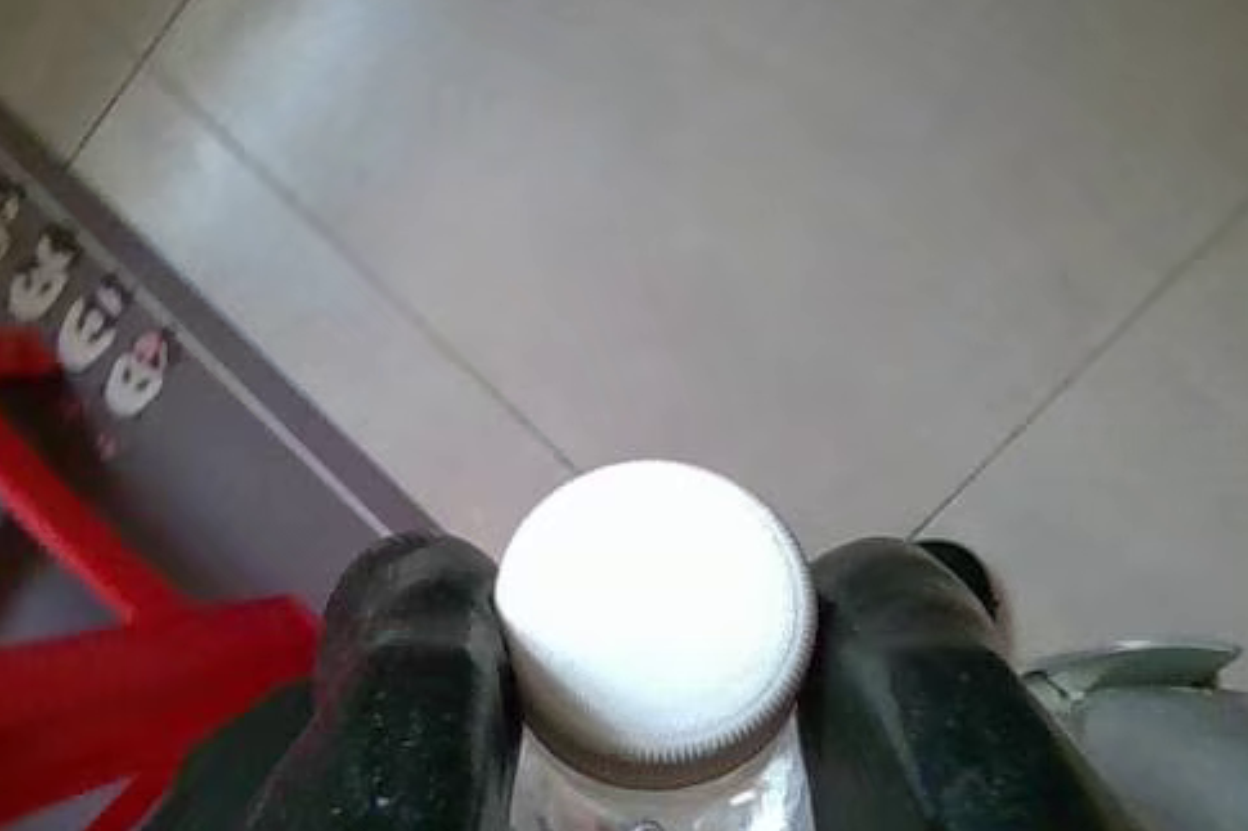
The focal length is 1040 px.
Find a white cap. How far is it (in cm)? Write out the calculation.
Pixel: (652, 587)
Edge pixels: (619, 466), (703, 777)
Span in the image = sqrt((703 - 619)^2 + (777 - 466)^2) = 322 px
Real span ≈ 2.9 cm
Depth = focal length * real span / span in the image = 1040 * 2.9 / 322 = 9.4 cm
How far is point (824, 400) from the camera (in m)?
0.626
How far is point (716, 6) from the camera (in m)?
0.625
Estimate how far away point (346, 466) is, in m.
0.708
